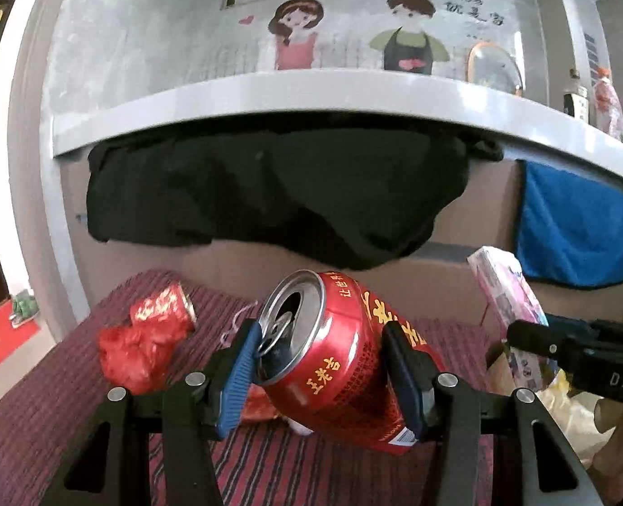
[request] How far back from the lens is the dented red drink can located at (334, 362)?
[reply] 90 millimetres
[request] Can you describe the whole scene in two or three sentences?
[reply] A black gripper is working over a striped purplish cloth surface scattered with packaging and other small items. Dark and blue cloths hang behind it beneath a pale shelf. Above the shelf, a wall is decorated with cartoon figures, and a few bottles stand to the right.
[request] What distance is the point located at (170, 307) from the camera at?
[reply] 312 millimetres
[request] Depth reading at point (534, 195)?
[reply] 268 millimetres
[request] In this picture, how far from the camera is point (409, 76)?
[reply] 252 millimetres
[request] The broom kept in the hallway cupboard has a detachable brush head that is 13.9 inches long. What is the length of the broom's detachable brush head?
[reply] 13.9 inches
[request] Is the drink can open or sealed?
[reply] The can is open.
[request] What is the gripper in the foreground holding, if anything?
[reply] It is holding a red drink can with yellow lettering.
